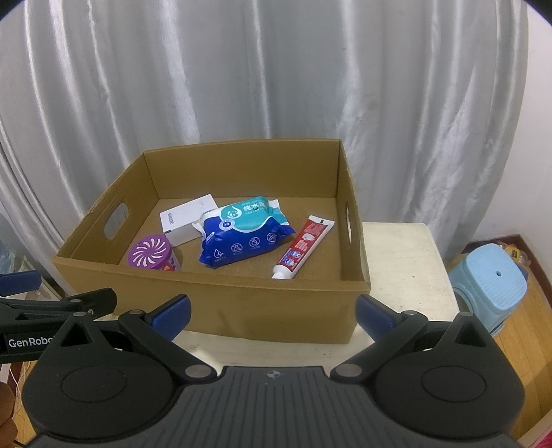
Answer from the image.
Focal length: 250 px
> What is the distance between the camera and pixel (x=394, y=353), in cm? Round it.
6 cm.
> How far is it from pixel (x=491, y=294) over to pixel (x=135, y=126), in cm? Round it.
117 cm.
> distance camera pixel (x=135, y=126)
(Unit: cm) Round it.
50 cm.
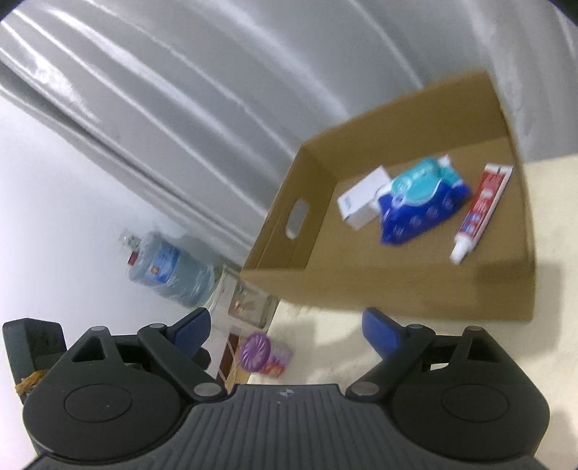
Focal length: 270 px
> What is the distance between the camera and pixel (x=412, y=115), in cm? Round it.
36 cm.
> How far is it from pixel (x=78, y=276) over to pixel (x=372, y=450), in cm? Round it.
128 cm.
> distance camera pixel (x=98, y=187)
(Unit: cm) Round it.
98 cm.
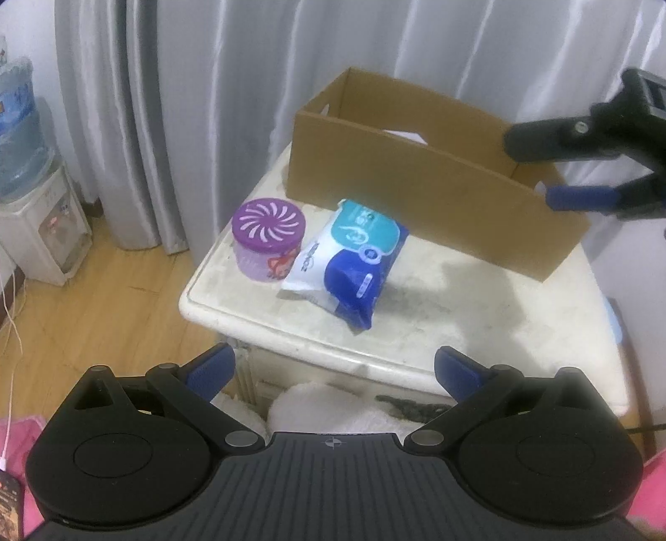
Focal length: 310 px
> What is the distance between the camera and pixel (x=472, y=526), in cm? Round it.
3 cm.
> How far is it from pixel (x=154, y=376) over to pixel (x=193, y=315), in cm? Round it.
18 cm.
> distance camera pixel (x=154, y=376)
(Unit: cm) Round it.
8 cm.
